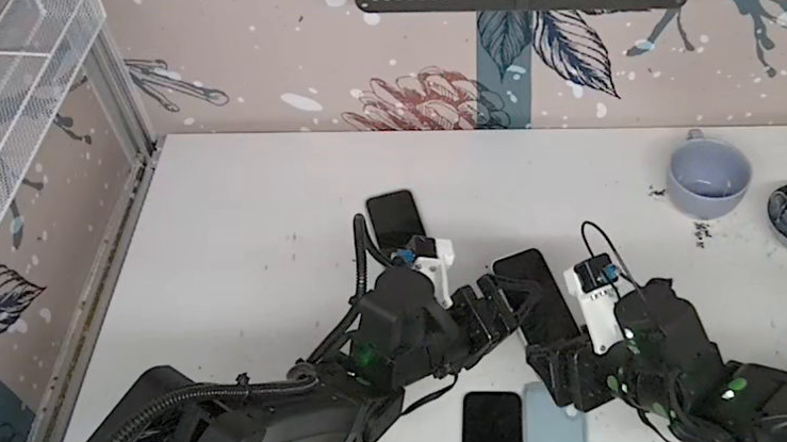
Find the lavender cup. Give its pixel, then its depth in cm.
(707, 179), 115.3 cm
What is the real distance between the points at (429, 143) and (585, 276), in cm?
55.5
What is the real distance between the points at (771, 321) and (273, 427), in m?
0.716
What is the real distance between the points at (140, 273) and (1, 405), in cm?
24.0
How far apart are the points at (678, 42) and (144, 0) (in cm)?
78.6
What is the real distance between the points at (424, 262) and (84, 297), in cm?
57.3
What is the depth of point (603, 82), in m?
1.230
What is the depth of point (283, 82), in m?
1.221
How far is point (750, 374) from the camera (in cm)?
65.3
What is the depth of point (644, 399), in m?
0.716
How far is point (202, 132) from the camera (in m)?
1.280
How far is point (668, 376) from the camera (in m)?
0.657
